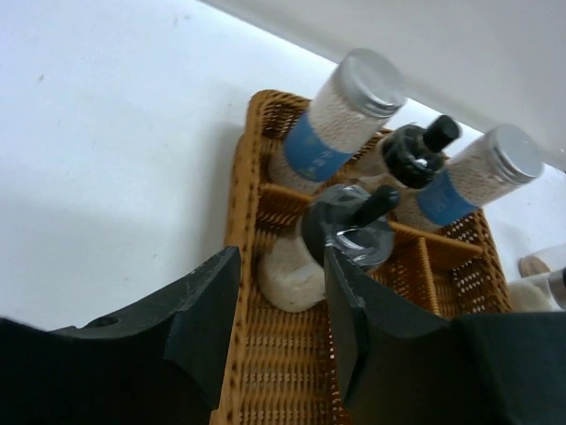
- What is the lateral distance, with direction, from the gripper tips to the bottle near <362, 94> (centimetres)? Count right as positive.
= +5.5
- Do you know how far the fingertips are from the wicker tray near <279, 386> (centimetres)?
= 17.4
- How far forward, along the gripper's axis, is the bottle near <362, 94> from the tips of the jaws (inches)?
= 5.9
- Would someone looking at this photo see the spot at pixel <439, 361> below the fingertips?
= yes
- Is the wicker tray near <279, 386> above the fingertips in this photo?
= no
